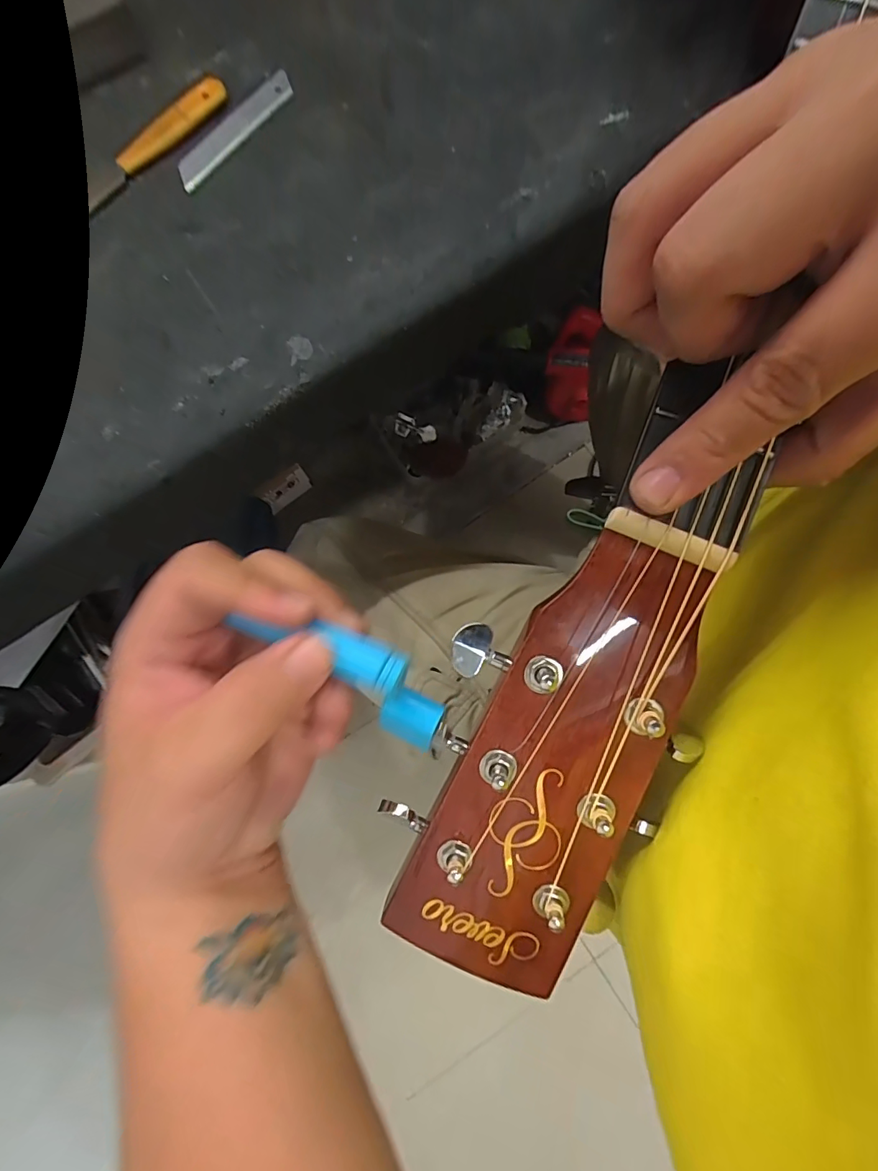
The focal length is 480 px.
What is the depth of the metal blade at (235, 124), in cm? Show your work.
Opposite edges: (181, 181), (288, 78)
Real size ≈ 9.8 cm
Size in the image = √((288 - 181)² + (181 - 78)²) = 149 px
Distance = focal length · real size / size in the image = 480 · 9.8 / 149 = 31.6 cm
